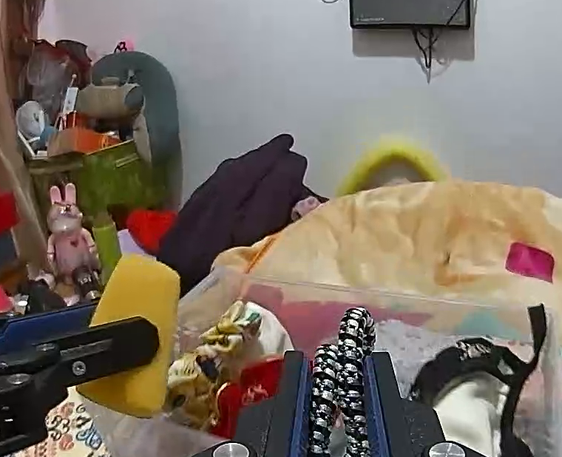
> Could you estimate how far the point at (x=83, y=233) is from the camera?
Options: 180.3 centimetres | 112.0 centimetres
112.0 centimetres
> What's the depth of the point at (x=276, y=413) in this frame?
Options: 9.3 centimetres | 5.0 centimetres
9.3 centimetres
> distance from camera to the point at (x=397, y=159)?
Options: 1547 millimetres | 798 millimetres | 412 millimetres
1547 millimetres
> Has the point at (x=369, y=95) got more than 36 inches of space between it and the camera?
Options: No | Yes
Yes
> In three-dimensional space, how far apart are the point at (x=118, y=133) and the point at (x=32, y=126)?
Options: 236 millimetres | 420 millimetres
420 millimetres
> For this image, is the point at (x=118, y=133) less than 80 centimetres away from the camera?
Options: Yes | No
No
